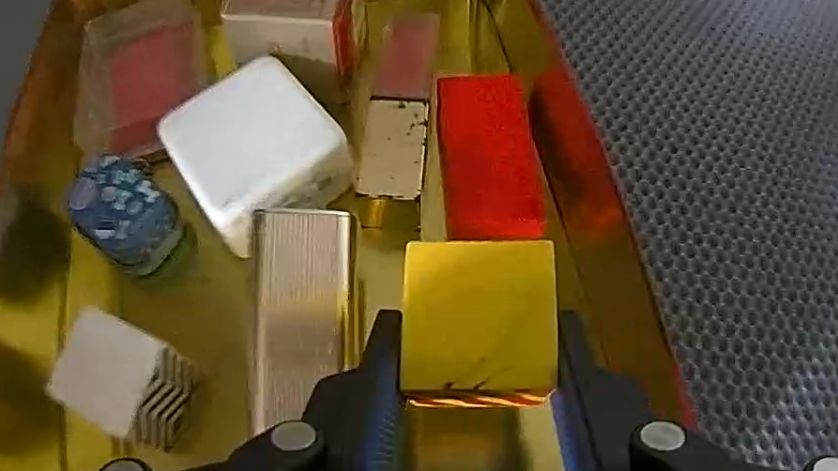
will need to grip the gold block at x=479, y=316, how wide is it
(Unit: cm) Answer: 2.9 centimetres
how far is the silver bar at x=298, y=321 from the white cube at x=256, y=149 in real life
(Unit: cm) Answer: 5.6 centimetres
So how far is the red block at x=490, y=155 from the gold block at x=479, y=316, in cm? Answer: 8.2 centimetres
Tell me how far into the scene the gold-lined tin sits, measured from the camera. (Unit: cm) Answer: 11.0 centimetres
